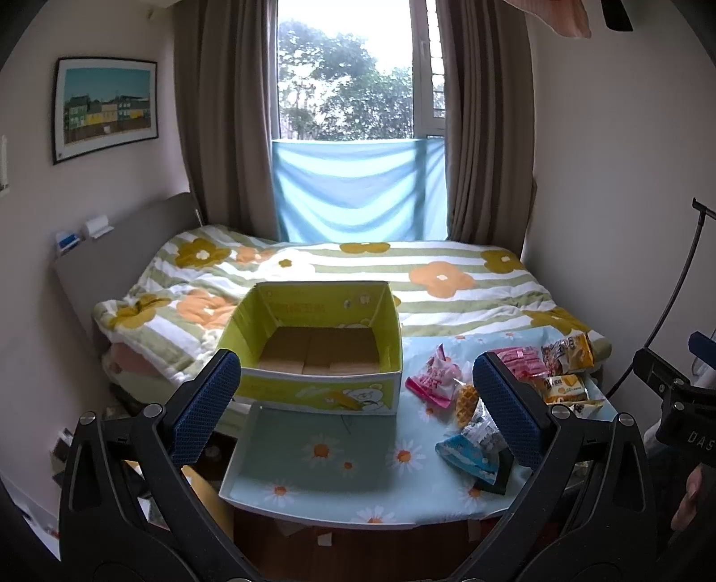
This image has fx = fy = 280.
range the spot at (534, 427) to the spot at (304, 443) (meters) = 0.419
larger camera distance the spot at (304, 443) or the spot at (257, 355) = spot at (257, 355)
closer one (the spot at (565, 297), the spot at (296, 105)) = spot at (565, 297)
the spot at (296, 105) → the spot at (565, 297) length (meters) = 1.833
